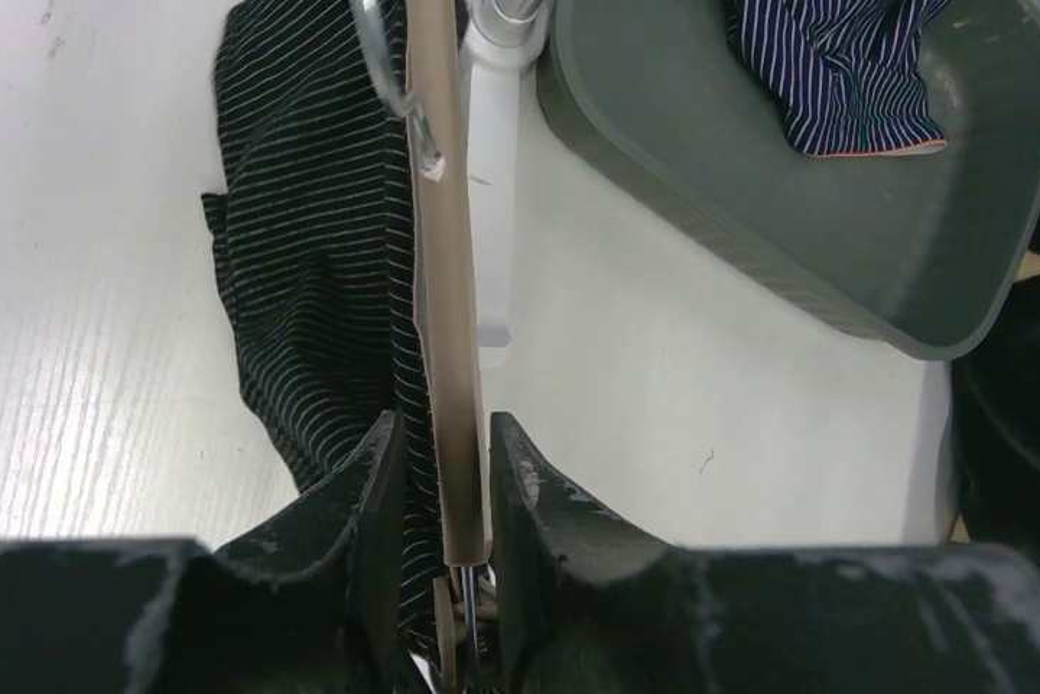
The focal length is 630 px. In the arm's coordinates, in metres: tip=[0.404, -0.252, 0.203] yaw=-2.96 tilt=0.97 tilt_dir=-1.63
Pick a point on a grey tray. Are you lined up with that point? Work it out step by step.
Grey tray: pixel (883, 239)
Where the gripper would land if lowered straight down: (449, 426)
Gap right in the picture ≈ 0.386 m
Gap up in the picture ≈ 0.108 m
Picture right, in the arm's axes = (cos(yaw), sin(yaw)) = (cos(-2.96), sin(-2.96)) = (-0.984, -0.181)
Picture up, in the arm's axes = (-sin(yaw), cos(yaw)) = (0.181, -0.984)
Move = gap right × picture right + gap up × picture up = 0.386 × (-0.984, -0.181) + 0.108 × (0.181, -0.984) = (-0.360, -0.176) m
Target = tip + move = (0.404, -0.252) + (-0.360, -0.176) = (0.044, -0.428) m
Distance to move = √((-0.360)² + (-0.176)²) = 0.401 m
Lined up (within 0.02 m)? 0.401 ≥ 0.02, so no
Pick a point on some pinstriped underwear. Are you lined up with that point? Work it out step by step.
Pinstriped underwear: pixel (828, 51)
Where the gripper would land if lowered straight down: (449, 426)
Gap right in the picture ≈ 0.308 m
Gap up in the picture ≈ 0.220 m
Picture right, in the arm's axes = (cos(yaw), sin(yaw)) = (cos(-2.96), sin(-2.96)) = (-0.984, -0.181)
Picture up, in the arm's axes = (-sin(yaw), cos(yaw)) = (0.181, -0.984)
Move = gap right × picture right + gap up × picture up = 0.308 × (-0.984, -0.181) + 0.220 × (0.181, -0.984) = (-0.263, -0.272) m
Target = tip + move = (0.404, -0.252) + (-0.263, -0.272) = (0.141, -0.524) m
Distance to move = √((-0.263)² + (-0.272)²) = 0.378 m
Lined up (within 0.02 m)? 0.378 ≥ 0.02, so no
